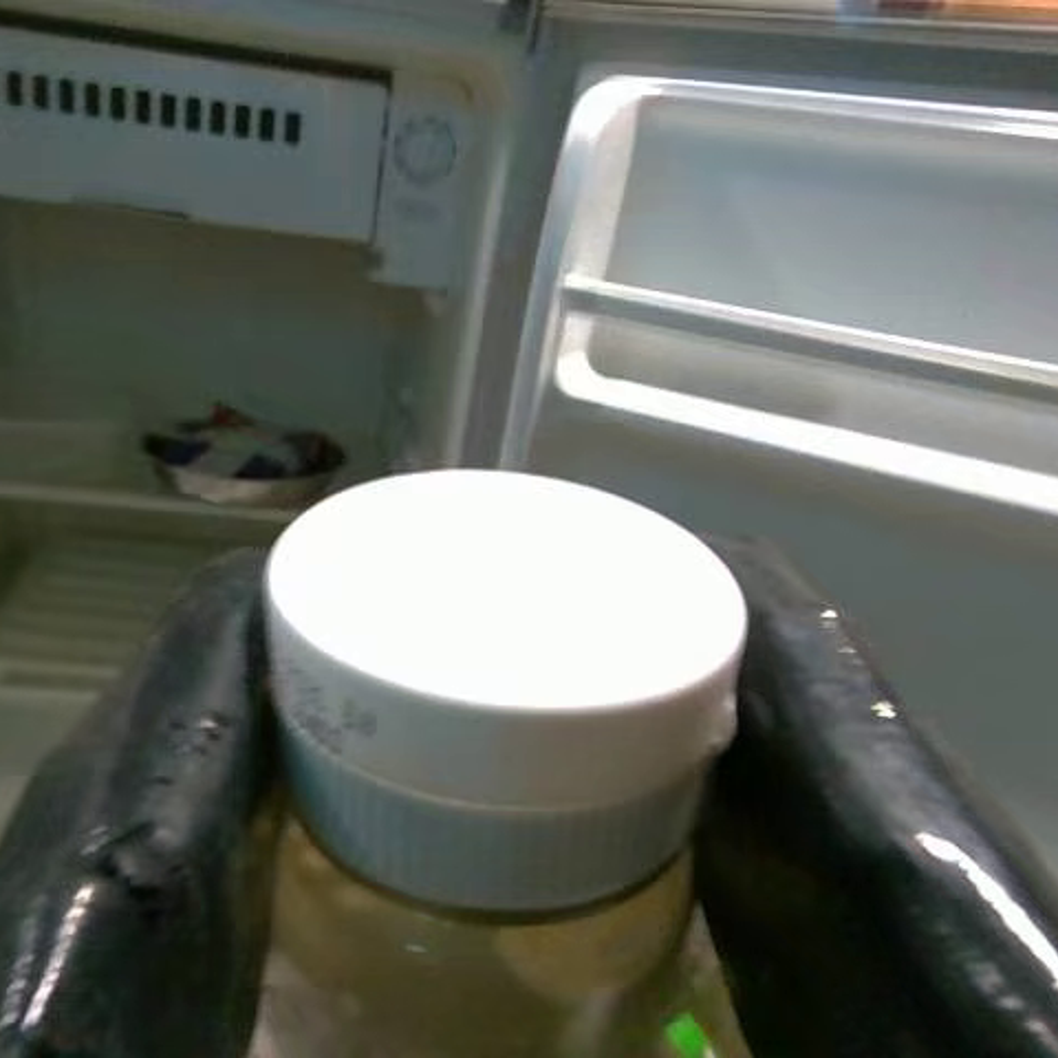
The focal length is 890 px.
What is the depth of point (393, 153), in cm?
54.9
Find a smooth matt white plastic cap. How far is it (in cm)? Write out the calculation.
Location: (508, 649)
Opposite edges: (274, 691), (732, 691)
Size in the image = 732 - 274 = 458 px
True size ≈ 3.4 cm
Depth = focal length × true size / size in the image = 890 × 3.4 / 458 = 6.6 cm
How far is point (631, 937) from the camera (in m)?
0.07
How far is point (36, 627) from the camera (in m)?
0.74
